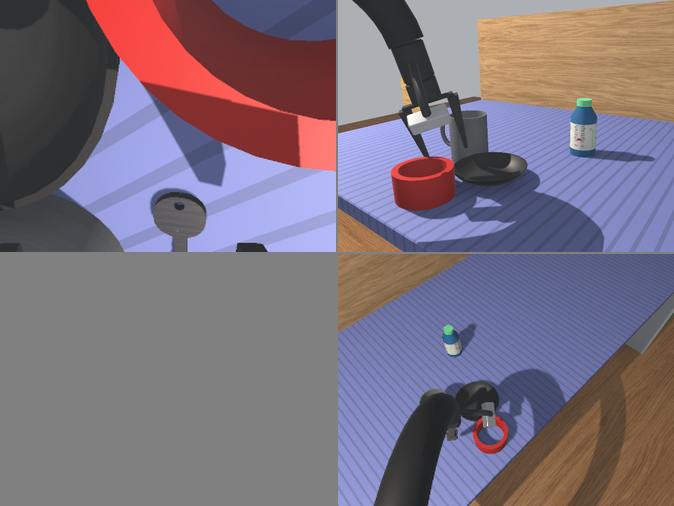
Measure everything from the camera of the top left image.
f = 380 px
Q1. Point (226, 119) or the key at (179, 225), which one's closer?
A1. Of point (226, 119) and the key at (179, 225), the one nearer the lens is point (226, 119).

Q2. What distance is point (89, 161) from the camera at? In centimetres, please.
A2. Seen from the camera, point (89, 161) lies at a depth of 14.3 cm.

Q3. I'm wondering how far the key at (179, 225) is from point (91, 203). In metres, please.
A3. The actual distance between point (91, 203) and the key at (179, 225) is close to 0.037 m.

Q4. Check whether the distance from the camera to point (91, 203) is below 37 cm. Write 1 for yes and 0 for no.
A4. 1

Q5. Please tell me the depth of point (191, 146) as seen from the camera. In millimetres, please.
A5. Point (191, 146) sits 133 mm from the camera.

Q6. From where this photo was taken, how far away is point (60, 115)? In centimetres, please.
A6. The distance from the camera to point (60, 115) is 12.1 cm.

